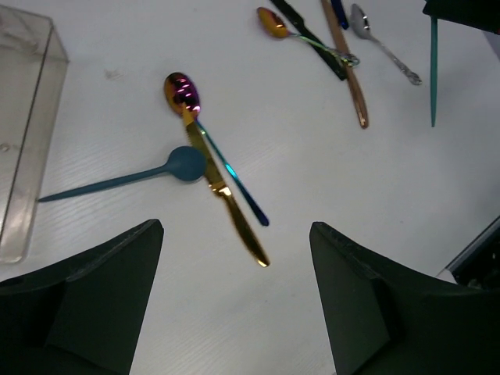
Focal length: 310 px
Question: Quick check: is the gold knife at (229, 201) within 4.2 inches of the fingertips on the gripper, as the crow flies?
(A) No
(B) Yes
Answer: (A)

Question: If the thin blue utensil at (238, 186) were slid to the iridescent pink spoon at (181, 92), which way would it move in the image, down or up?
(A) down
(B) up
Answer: (B)

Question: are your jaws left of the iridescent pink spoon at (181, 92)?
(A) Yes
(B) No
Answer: (B)

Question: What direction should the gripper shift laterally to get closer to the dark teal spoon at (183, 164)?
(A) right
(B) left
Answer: (B)

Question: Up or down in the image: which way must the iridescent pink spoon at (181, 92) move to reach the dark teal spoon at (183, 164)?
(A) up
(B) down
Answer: (B)

